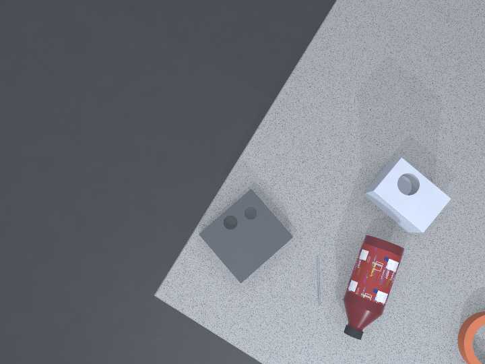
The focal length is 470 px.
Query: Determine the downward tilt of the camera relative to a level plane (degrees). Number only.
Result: 84
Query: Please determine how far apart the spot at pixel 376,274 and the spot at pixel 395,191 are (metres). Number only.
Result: 0.139
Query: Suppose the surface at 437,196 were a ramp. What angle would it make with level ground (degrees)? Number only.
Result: 0
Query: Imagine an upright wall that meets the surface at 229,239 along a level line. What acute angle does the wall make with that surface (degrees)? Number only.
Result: 90
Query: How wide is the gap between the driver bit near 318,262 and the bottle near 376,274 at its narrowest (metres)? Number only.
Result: 0.041
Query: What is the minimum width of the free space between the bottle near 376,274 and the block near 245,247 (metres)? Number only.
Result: 0.114
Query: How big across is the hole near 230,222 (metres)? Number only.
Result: 0.025
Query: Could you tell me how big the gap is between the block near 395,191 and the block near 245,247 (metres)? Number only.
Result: 0.149
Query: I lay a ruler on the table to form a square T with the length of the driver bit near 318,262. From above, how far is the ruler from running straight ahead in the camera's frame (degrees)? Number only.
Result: 89
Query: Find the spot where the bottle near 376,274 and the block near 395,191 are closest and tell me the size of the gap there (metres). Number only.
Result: 0.035
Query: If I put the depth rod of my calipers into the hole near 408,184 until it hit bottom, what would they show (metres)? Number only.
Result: 0.036
